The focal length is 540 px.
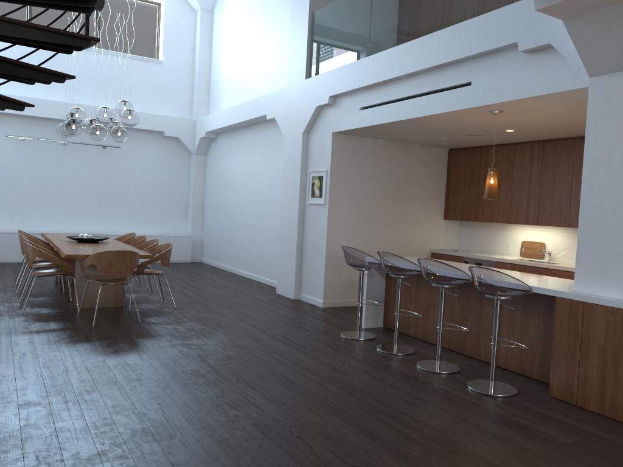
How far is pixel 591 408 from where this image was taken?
4.02 meters

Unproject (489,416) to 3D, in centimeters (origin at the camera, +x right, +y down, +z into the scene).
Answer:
(126, 130, 382)

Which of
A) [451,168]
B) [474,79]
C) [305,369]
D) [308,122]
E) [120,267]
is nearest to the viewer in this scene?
[305,369]

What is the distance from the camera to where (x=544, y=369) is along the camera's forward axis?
4.68 m

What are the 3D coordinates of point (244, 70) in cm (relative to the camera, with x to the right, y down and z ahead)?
(-135, -330, 1093)

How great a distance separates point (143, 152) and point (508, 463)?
36.1 feet

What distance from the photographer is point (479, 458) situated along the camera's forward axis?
3.15 metres

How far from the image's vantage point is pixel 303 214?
27.2 ft

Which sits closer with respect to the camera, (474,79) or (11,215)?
(474,79)

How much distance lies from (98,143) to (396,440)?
34.5 feet

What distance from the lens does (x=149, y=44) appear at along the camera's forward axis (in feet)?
41.4

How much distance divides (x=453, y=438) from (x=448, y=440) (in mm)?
53

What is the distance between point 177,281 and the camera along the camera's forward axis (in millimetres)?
9496

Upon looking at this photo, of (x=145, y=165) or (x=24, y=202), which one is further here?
(x=145, y=165)

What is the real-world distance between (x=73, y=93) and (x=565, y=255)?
1009 centimetres

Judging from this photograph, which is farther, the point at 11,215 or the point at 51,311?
the point at 11,215

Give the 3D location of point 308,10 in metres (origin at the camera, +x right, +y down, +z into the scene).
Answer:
(-0.04, -3.36, 8.10)

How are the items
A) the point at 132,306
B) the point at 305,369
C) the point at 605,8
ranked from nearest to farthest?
the point at 605,8 → the point at 305,369 → the point at 132,306

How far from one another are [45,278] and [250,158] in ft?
13.9

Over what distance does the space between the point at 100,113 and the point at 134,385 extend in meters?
4.02

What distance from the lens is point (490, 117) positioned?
585cm

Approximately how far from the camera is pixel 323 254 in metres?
7.75

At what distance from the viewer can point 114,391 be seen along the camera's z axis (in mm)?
3907
